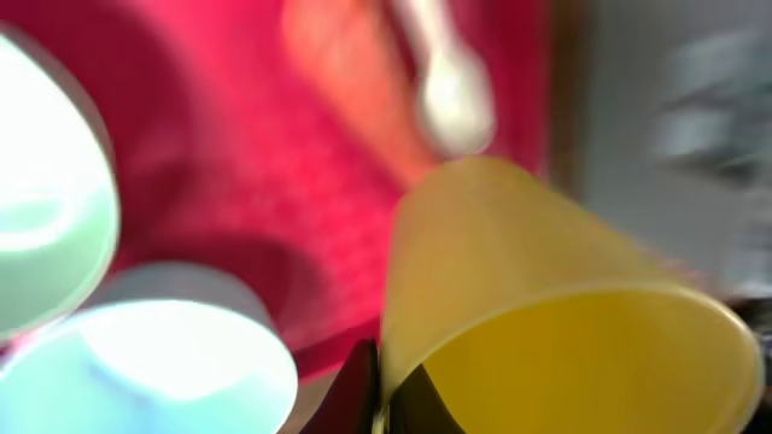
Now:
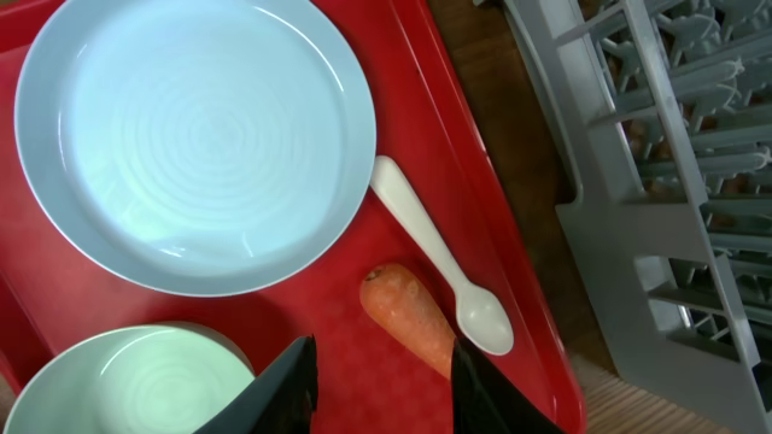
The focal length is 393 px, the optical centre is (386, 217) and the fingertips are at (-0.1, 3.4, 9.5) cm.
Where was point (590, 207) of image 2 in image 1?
out of view
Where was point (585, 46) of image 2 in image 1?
out of view
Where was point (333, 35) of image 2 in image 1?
out of view
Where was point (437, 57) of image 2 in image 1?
out of view
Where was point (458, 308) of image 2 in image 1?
[433, 73]
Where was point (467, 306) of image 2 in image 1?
[443, 74]
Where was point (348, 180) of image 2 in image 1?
out of view
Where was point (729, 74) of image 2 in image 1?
out of view
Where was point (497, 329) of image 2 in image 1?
[469, 115]
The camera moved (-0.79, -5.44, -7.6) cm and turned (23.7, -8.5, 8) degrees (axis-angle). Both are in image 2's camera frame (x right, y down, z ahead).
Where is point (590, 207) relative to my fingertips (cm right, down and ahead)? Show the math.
Match in image 1: out of view, so can't triangulate
Depth ≈ 25.5 cm
Right of the camera = (x − centre x) × depth / focal length = (590 − 386) × 25.5 / 393 = 13.2 cm
Down from the camera = (y − centre y) × depth / focal length = (207 − 217) × 25.5 / 393 = -0.6 cm
Offset = (right, down, depth) − fingertips = (13.2, -0.6, 25.5) − (-0.1, 3.4, 9.5) = (13.3, -4.0, 16.0) cm
Between the fingers? no
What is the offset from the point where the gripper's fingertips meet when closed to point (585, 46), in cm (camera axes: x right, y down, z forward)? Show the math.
Match in image 1: out of view, so can't triangulate
Depth ≈ 21.8 cm
Right of the camera ≈ 11.2 cm
Down from the camera ≈ -9.6 cm
Offset = (right, down, depth) − fingertips = (11.2, -9.6, 21.8) − (-0.1, 3.4, 9.5) = (11.3, -13.0, 12.3) cm
Between the fingers? no
